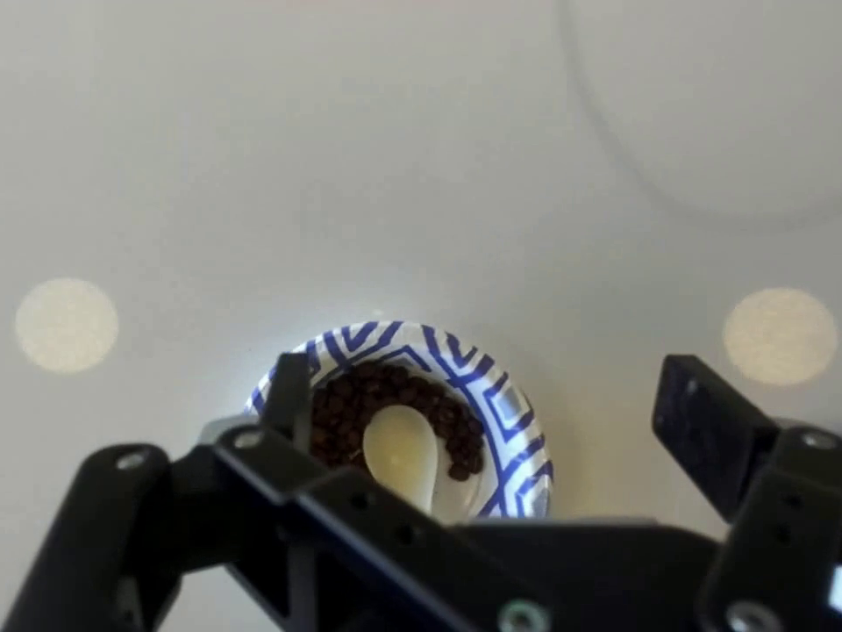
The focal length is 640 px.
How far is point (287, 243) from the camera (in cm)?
33.0
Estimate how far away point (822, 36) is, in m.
0.312
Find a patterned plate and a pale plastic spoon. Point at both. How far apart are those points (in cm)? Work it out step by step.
Patterned plate: at (506, 490), depth ≈ 30.8 cm
Pale plastic spoon: at (401, 444), depth ≈ 32.8 cm
Gap in the image plane ≈ 5.2 cm
Depth gap = 32.8 - 30.8 = 2.0 cm
Total distance = √(gap in the image plane² + depth gap²) = √(5.2² + 2.0²) = 5.6 cm
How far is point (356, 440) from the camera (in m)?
0.322
